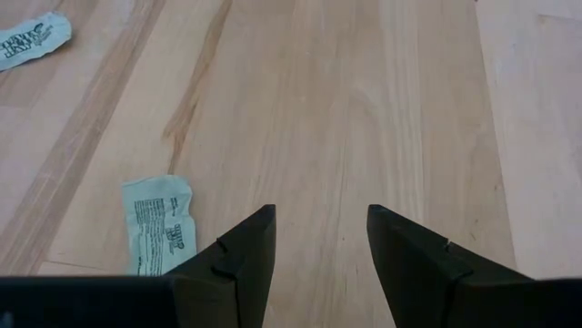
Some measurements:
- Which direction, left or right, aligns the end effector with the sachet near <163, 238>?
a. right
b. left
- b
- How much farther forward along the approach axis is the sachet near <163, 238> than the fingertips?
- 2.7 cm
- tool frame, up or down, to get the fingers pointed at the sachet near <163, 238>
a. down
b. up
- a
